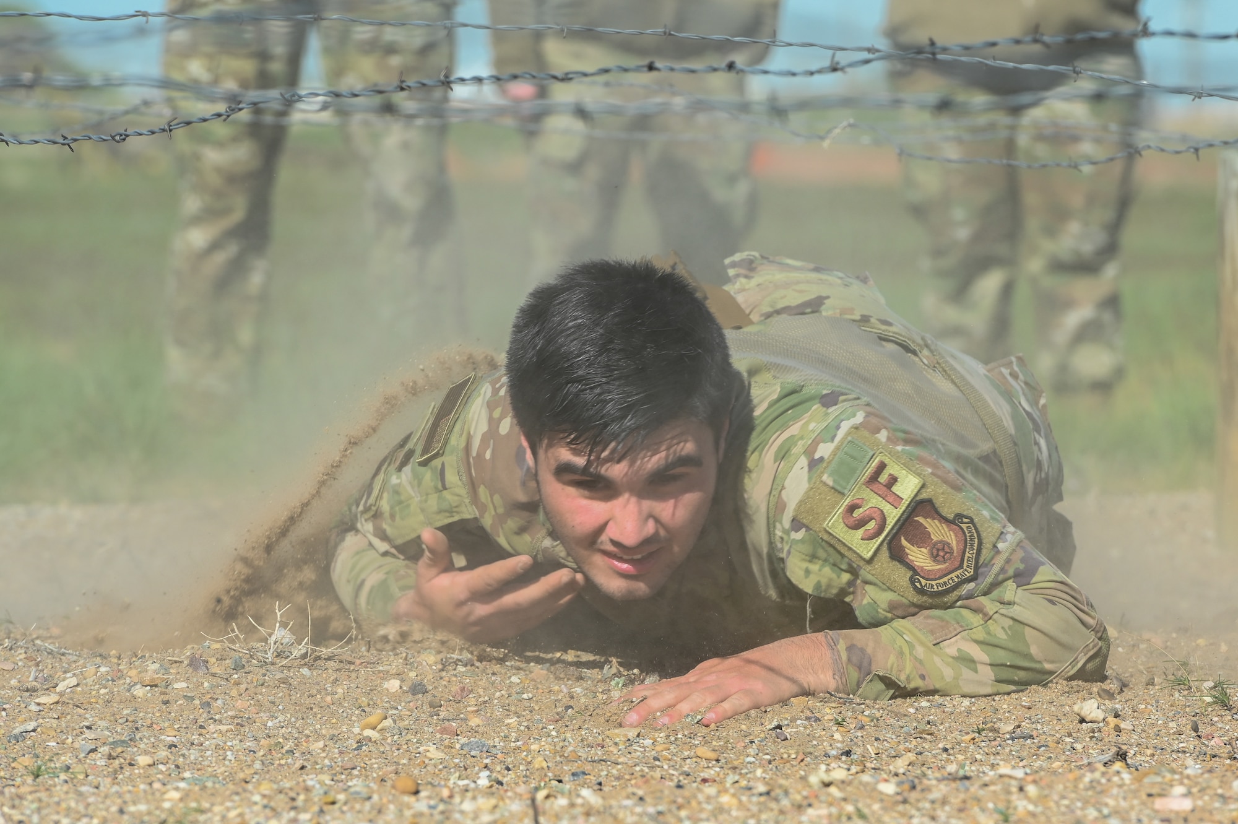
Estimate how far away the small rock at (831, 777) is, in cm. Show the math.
Endpoints: (807, 781), (848, 772)
True span ≈ 7.8 cm
Span in pixels = √((848 - 807)² + (781 - 772)²) = 42 px
Focal length ≈ 2580 px
Distance from the camera = focal length · true span / span in pixels = 2580 · 7.8 / 42 = 479.1 cm
